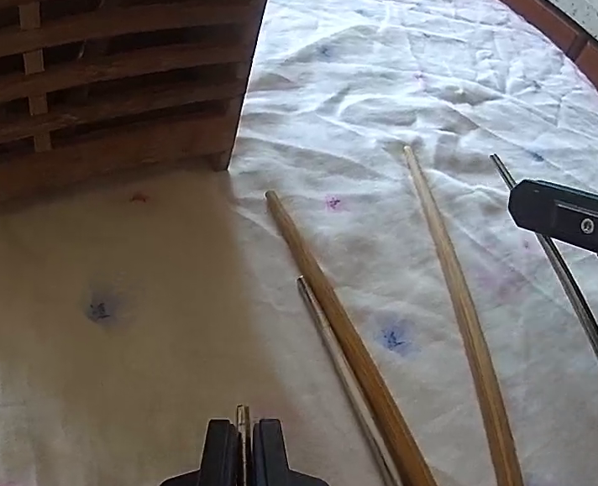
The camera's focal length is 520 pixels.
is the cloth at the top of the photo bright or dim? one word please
bright
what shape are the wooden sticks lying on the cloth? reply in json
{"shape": "long, thin and tapered"}
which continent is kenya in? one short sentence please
kenya is in africa.
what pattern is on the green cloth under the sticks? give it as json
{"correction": "the cloth is white, not green", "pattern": "scattered small blotches, some blue and some pink"}
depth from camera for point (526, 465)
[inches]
6.1
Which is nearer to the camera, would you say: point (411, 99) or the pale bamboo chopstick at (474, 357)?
pale bamboo chopstick at (474, 357)
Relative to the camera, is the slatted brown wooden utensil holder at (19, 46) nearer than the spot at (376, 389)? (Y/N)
Y
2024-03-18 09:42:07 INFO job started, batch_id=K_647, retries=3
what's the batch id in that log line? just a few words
batch id K_647
